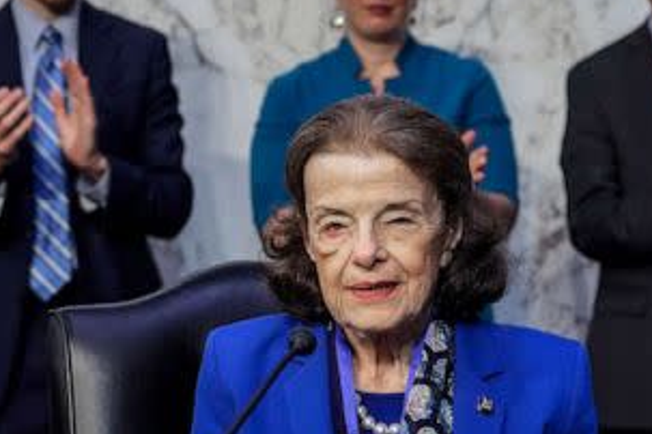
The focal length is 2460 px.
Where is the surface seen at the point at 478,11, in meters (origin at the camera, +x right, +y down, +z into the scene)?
(0.42, -0.57, 6.78)

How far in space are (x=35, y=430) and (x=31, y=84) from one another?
2.59ft

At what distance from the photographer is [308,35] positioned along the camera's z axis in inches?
267

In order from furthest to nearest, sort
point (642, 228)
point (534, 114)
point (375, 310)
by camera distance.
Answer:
point (534, 114)
point (642, 228)
point (375, 310)

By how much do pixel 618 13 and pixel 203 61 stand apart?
1.15m

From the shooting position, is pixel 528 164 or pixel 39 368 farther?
pixel 528 164

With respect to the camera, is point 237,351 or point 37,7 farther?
point 37,7

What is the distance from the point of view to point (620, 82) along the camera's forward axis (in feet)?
18.0

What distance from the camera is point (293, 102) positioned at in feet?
18.5

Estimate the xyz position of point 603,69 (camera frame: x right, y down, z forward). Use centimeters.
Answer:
(62, -33, 555)

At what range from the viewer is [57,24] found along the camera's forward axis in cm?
559

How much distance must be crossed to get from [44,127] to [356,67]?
745mm

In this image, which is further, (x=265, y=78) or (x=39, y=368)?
(x=265, y=78)

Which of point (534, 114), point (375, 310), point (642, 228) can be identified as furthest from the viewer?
point (534, 114)

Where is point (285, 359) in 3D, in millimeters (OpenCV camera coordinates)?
(-48, 167, 2878)

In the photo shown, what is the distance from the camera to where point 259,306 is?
3.58 meters

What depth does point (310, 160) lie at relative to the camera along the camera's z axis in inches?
133

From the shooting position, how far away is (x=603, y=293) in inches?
215

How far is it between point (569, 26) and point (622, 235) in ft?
5.22

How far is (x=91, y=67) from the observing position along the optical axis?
552 cm

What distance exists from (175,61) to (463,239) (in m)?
3.47

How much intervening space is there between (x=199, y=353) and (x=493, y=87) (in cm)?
226

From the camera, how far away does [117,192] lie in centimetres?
526
